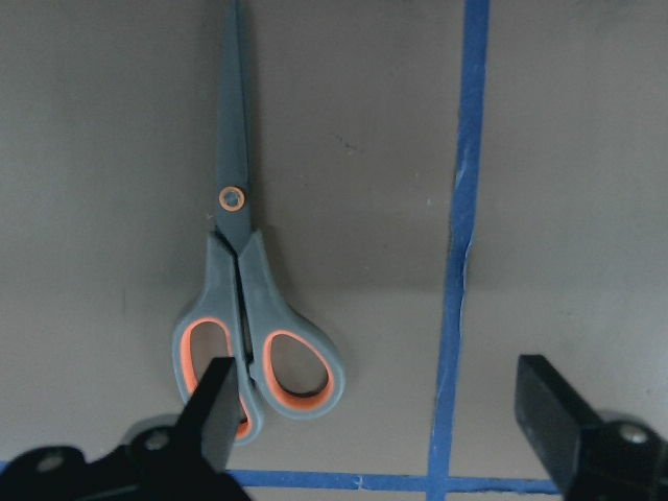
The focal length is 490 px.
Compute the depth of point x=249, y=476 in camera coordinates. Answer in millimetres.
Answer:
251
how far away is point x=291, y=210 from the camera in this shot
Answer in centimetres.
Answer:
21.6
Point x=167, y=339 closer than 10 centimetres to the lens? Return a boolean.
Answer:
False
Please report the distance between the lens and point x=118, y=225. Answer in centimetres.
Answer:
22.1
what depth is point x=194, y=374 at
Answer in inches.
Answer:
9.2
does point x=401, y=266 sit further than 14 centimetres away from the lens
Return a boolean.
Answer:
True
